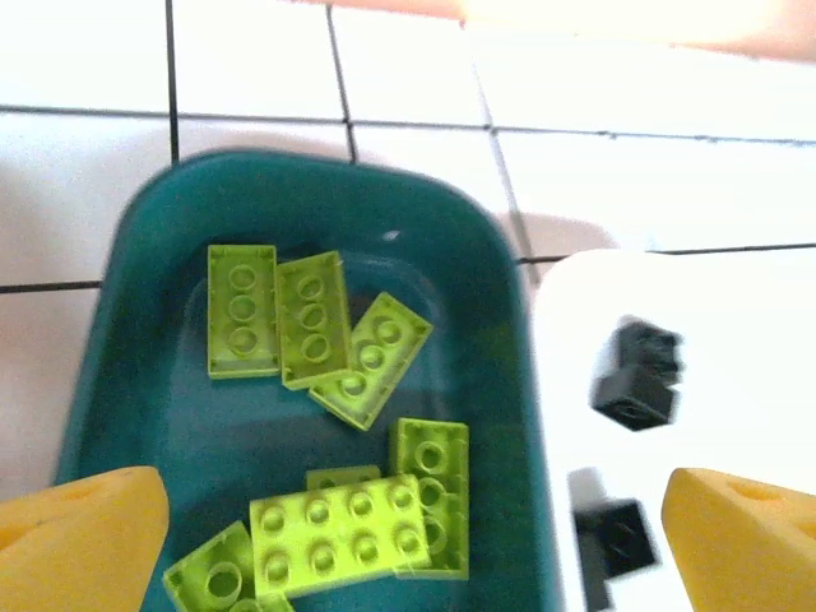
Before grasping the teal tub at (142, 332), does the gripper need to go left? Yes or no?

yes

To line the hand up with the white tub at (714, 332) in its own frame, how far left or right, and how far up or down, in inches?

7.1 in to the right, 2.8 in down

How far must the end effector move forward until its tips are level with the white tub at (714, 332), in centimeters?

approximately 19.0 cm

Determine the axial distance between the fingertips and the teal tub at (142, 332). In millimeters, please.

approximately 107 mm

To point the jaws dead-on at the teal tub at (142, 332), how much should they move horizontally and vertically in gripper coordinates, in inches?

4.2 in to the left, 1.0 in down

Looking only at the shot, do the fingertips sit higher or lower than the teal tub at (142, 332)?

lower

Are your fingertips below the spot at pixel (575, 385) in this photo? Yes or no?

yes

